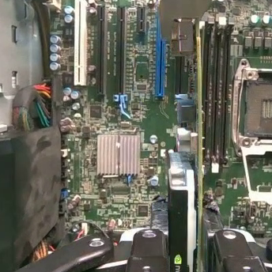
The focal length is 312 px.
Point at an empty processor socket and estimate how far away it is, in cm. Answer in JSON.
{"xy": [268, 107], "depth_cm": 33.0}
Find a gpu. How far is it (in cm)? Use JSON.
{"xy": [185, 191], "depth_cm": 12.7}
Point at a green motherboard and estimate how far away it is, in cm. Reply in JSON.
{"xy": [130, 80], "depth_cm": 32.7}
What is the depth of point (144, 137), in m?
0.331
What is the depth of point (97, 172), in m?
0.326
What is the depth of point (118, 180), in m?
0.334
